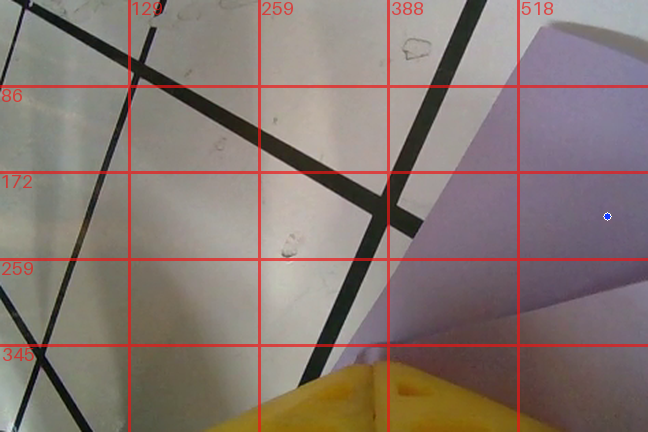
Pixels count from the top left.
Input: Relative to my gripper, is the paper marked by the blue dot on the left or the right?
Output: right
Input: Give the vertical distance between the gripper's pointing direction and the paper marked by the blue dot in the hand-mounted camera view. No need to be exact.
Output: up by 0.03 meters
